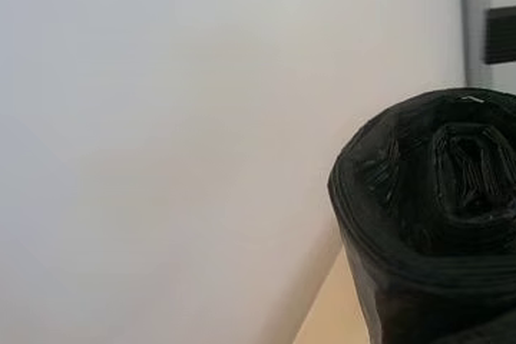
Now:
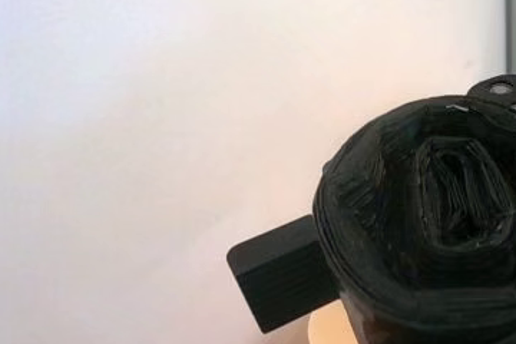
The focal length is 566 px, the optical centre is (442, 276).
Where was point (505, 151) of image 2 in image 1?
moved
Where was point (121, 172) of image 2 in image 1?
[66, 241]
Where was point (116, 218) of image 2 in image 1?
[63, 291]
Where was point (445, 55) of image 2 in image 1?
[404, 77]
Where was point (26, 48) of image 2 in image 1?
out of view
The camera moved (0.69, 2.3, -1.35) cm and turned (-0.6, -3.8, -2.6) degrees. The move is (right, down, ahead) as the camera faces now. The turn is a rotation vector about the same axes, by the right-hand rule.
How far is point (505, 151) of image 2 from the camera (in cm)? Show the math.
Same point in image 1: it moved, so can't triangulate
Depth by eye ≈ 10.4 cm
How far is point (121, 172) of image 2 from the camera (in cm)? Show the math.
Same point in image 1: (66, 241)
Lens distortion: too large to triangulate
Depth by eye ≈ 24.9 cm
